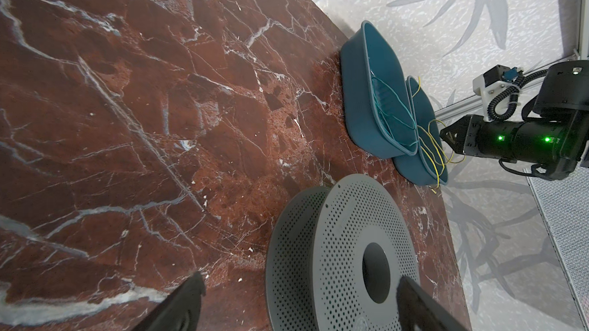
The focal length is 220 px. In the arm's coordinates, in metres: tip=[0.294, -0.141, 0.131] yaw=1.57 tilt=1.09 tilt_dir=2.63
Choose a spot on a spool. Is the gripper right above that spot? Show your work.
Spool: pixel (326, 257)
Where the gripper would land: (189, 282)
Gap right in the image: about 0.085 m
Gap up in the image: about 0.016 m
Image right, in the arm's axes = (cos(yaw), sin(yaw)) = (cos(1.57), sin(1.57)) = (0.001, 1.000)
Image up, in the arm's axes = (-sin(yaw), cos(yaw)) = (-1.000, 0.001)
Move = gap right * image right + gap up * image up = 0.085 * (0.001, 1.000) + 0.016 * (-1.000, 0.001) = (-0.016, 0.085) m
Goal = tip + move = (0.294, -0.141) + (-0.016, 0.085) = (0.278, -0.056) m
Length of the move = sqrt((-0.016)^2 + 0.085^2) = 0.086 m
Lined up (within 0.02 m)? 0.086 >= 0.02, so no
